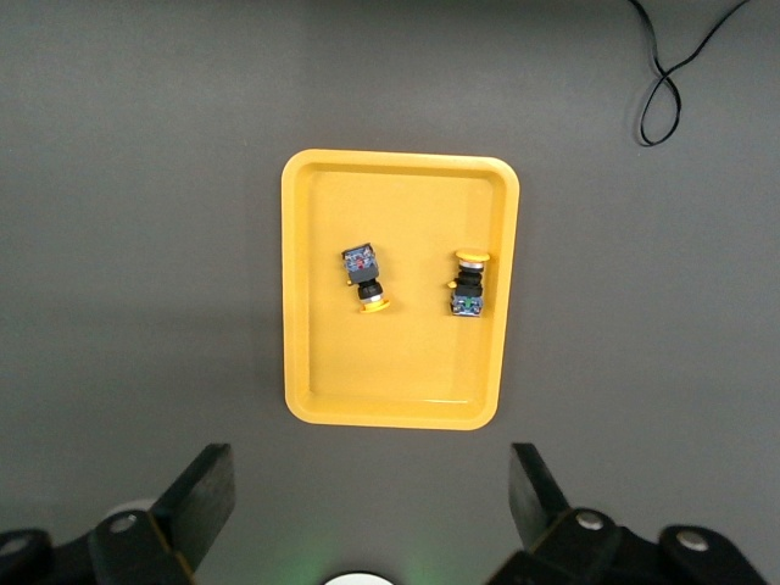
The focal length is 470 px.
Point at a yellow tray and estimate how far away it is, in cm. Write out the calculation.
Pixel: (410, 365)
Edges: (390, 425), (401, 154)
Span in pixels = sqrt((401 - 390)^2 + (425 - 154)^2) = 271 px
Actual span: about 33.2 cm
Distance = focal length * actual span / span in pixels = 470 * 33.2 / 271 = 57.6 cm
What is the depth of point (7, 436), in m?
0.643
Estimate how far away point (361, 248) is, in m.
0.546
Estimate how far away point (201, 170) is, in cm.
55.3
